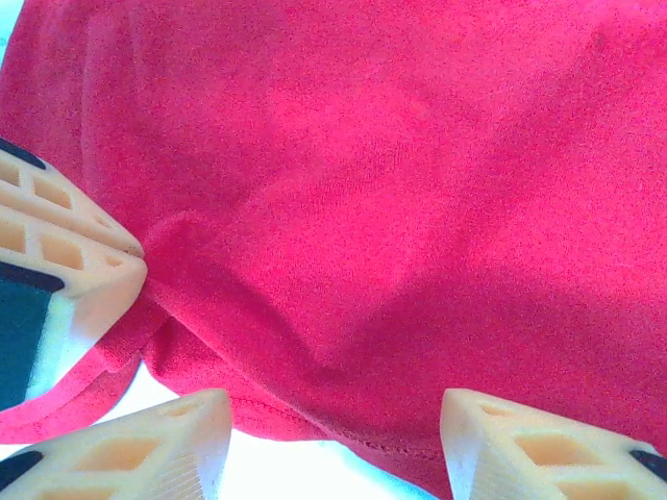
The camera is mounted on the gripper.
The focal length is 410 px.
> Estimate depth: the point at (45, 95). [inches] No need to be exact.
9 in
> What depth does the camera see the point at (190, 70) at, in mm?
203 mm
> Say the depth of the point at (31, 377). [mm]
89 mm
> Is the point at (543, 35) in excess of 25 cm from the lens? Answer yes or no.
no
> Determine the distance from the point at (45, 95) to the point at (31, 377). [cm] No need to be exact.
22 cm
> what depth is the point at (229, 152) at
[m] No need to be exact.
0.18 m
